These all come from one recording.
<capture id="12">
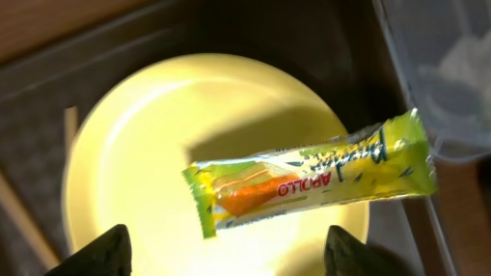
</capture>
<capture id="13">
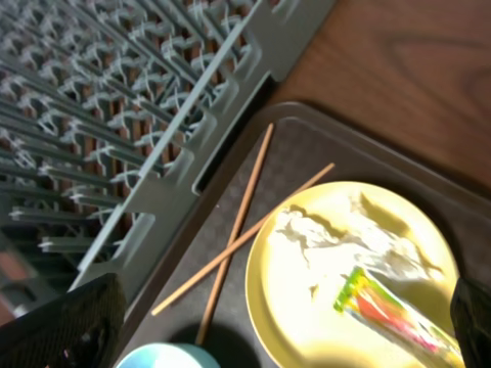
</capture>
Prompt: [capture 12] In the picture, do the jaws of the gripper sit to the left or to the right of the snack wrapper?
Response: Left

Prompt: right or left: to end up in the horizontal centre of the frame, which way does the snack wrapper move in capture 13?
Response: Left

